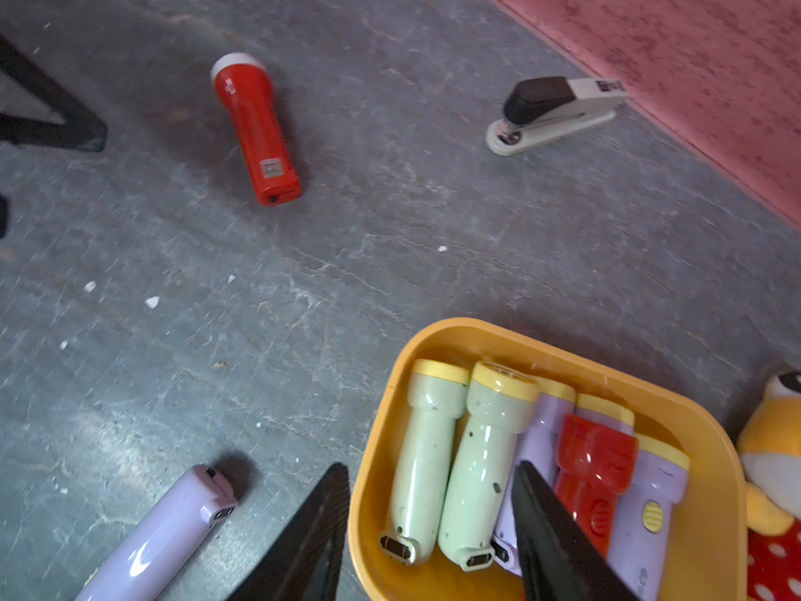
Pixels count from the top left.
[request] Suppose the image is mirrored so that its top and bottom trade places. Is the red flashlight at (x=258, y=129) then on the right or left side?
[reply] left
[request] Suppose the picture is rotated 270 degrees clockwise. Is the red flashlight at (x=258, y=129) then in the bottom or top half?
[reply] bottom
